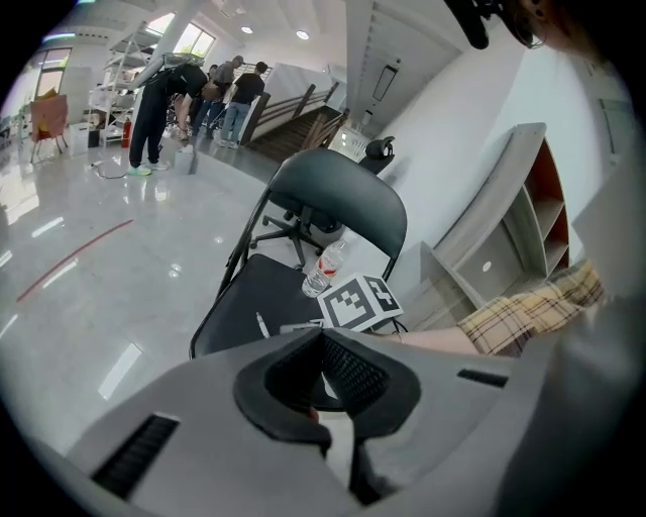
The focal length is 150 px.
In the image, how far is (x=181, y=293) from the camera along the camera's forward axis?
0.581m

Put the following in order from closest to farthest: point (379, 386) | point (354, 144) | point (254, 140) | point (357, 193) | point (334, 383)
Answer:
point (379, 386) → point (334, 383) → point (357, 193) → point (254, 140) → point (354, 144)

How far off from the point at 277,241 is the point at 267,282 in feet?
2.753

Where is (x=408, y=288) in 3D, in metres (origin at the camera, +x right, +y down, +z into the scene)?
(0.299, 0.106, 0.474)

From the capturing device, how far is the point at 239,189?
4.660 feet

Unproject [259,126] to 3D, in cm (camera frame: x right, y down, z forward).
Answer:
(-135.5, -290.8, 261.1)

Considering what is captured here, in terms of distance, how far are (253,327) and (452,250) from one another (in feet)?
1.885

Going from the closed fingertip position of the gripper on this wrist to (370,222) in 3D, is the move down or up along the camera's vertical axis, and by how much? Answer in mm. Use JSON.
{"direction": "up", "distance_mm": 154}

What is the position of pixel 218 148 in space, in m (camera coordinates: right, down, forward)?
(-1.659, -1.763, 1.867)

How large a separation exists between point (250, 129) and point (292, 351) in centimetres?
372.3

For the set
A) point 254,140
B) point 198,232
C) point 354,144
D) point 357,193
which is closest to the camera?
point 357,193

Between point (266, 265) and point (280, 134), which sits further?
point (280, 134)

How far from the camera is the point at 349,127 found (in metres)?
3.696

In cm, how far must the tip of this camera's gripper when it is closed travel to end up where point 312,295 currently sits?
32.5

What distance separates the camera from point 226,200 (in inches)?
52.07

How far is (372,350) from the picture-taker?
71 mm

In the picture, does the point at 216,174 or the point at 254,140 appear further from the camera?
the point at 254,140

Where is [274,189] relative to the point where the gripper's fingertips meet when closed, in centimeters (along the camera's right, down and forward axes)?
(-12.4, -22.3, 23.9)

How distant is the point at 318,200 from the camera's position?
381 mm

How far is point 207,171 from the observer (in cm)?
131.7

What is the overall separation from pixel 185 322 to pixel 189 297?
134 millimetres

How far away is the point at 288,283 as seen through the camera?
444 mm

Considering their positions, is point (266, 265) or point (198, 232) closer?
point (266, 265)

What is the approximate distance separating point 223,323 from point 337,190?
0.415 meters

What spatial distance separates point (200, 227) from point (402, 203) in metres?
1.243

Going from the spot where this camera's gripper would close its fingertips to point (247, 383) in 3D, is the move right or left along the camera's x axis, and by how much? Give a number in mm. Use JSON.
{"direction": "left", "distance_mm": 37}

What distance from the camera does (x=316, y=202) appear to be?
0.384m
